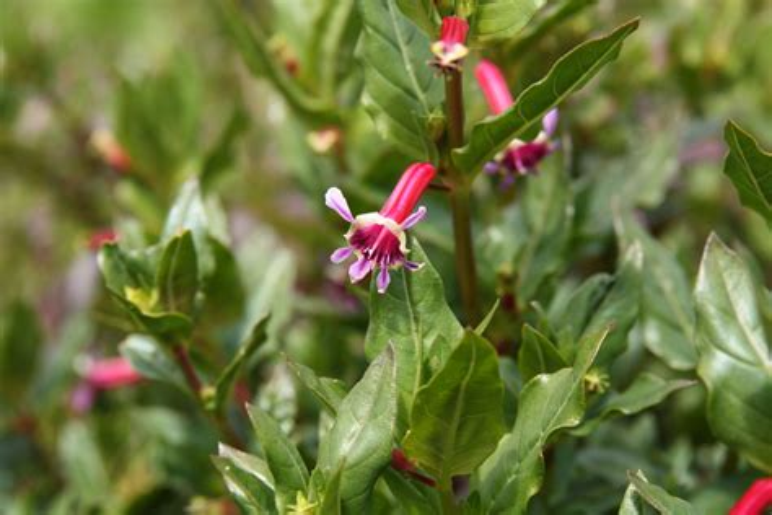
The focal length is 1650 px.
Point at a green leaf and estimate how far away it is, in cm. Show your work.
Pixel: (539, 100)
Edges: (458, 167), (637, 20)
Size in pixels = sqrt((637 - 458)^2 + (167 - 20)^2) = 232 px
Physical size: about 4.0 cm
Depth = focal length * physical size / size in pixels = 1650 * 4.0 / 232 = 28.4 cm
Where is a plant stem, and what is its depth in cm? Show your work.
Pixel: (461, 196)
Edges: (451, 69), (471, 323)
Size in pixels = sqrt((471 - 451)^2 + (323 - 69)^2) = 255 px
Physical size: about 4.8 cm
Depth = focal length * physical size / size in pixels = 1650 * 4.8 / 255 = 31.1 cm
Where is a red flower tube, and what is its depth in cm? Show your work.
Pixel: (383, 227)
Edges: (350, 279), (425, 163)
Size in pixels = sqrt((425 - 350)^2 + (279 - 163)^2) = 138 px
Physical size: about 2.4 cm
Depth = focal length * physical size / size in pixels = 1650 * 2.4 / 138 = 28.7 cm
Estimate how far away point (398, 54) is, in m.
0.31
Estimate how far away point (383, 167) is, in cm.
38.0
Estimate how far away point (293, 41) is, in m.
0.40
